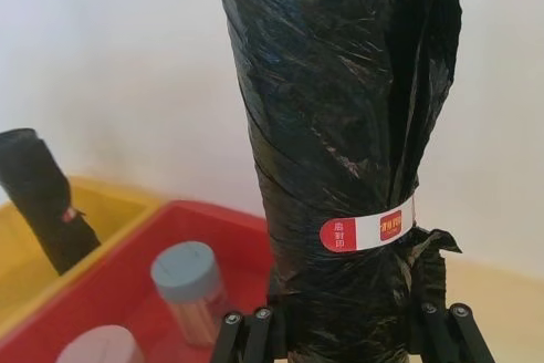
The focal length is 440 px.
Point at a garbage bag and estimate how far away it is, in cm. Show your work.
Position in the image: (27, 170)
Opposite edges: (19, 209), (67, 180)
Span in pixels = sqrt((67 - 19)^2 + (209 - 180)^2) = 56 px
Actual span: about 4.9 cm
Distance from the camera = focal length * actual span / span in pixels = 440 * 4.9 / 56 = 38.5 cm
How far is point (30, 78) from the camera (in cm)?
47.9
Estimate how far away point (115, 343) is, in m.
0.29
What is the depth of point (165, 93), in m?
0.39
